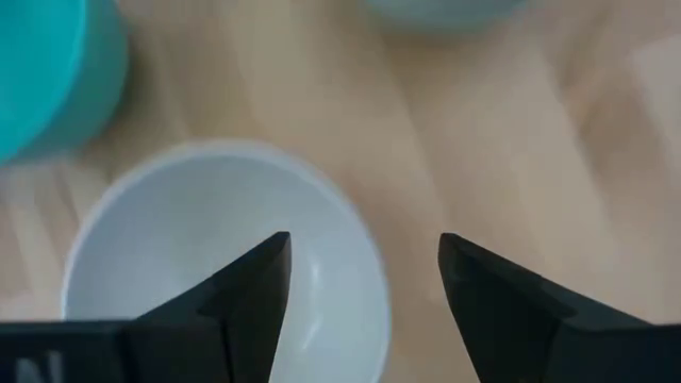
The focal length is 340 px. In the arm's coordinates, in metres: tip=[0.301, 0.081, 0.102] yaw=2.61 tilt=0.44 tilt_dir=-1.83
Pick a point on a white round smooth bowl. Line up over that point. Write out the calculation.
White round smooth bowl: at (195, 207)
Going straight down, the gripper lands at: (377, 230)
Gap right in the image ≈ -0.115 m
Gap up in the image ≈ 0.015 m
Image right, in the arm's axes = (cos(yaw), sin(yaw)) = (cos(2.61), sin(2.61)) = (-0.862, 0.507)
Image up, in the arm's axes = (-sin(yaw), cos(yaw)) = (-0.507, -0.862)
Move = gap right × image right + gap up × image up = -0.115 × (-0.862, 0.507) + 0.015 × (-0.507, -0.862) = (0.092, -0.071) m
New position = tip + move = (0.301, 0.081) + (0.092, -0.071) = (0.393, 0.010) m
Length of the move = √(0.092² + (-0.071)²) = 0.116 m
Lined up to begin with (within 0.02 m)? 0.116 ≥ 0.02, so no
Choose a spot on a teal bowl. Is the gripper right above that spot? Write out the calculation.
Teal bowl: at (62, 35)
Going straight down, the gripper lands at: (377, 230)
Gap right in the image ≈ -0.206 m
Gap up in the image ≈ 0.129 m
Image right, in the arm's axes = (cos(yaw), sin(yaw)) = (cos(2.61), sin(2.61)) = (-0.862, 0.507)
Image up, in the arm's axes = (-sin(yaw), cos(yaw)) = (-0.507, -0.862)
Move = gap right × image right + gap up × image up = -0.206 × (-0.862, 0.507) + 0.129 × (-0.507, -0.862) = (0.112, -0.216) m
New position = tip + move = (0.301, 0.081) + (0.112, -0.216) = (0.413, -0.135) m
Length of the move = √(0.112² + (-0.216)²) = 0.243 m
Lined up (within 0.02 m)? 0.243 ≥ 0.02, so no
